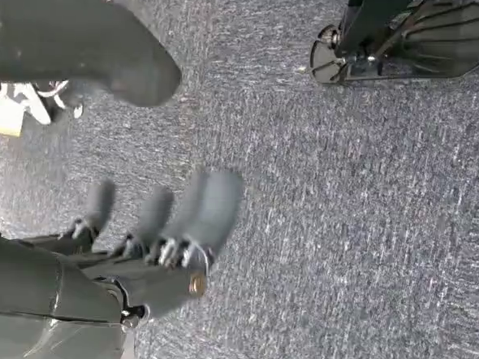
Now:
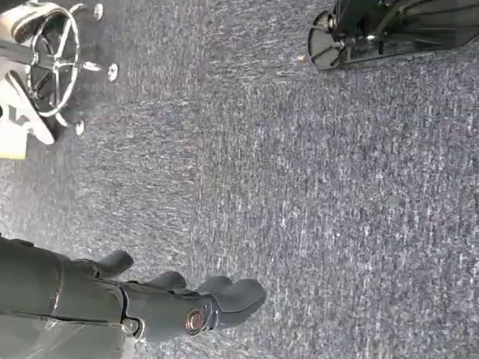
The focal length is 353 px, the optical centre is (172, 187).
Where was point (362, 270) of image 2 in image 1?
[337, 283]
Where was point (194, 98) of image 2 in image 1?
[194, 95]
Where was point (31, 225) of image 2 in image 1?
[20, 202]
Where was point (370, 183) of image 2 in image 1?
[355, 200]
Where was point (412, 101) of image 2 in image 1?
[403, 125]
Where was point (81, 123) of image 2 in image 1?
[80, 107]
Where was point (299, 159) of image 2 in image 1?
[290, 169]
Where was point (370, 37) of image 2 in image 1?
[371, 58]
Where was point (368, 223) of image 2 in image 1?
[349, 239]
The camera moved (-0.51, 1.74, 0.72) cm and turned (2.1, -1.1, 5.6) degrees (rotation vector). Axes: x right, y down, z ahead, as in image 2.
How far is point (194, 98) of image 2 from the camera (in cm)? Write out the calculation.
Match in image 1: (194, 95)
Lens distortion: small
With the camera's turn undone = (194, 95) rotated by (-2.1, 1.1, -5.6) degrees = (192, 107)
Disparity in y = 107 - 98 = 9 px, too small to triangulate
Estimated depth ≈ 76.7 cm
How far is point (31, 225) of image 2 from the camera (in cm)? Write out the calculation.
Match in image 1: (20, 202)
Lens distortion: small
With the camera's turn undone = (20, 202) rotated by (-2.1, 1.1, -5.6) degrees = (30, 229)
Disparity in y = 229 - 225 = 4 px, too small to triangulate
Estimated depth ≈ 131.2 cm
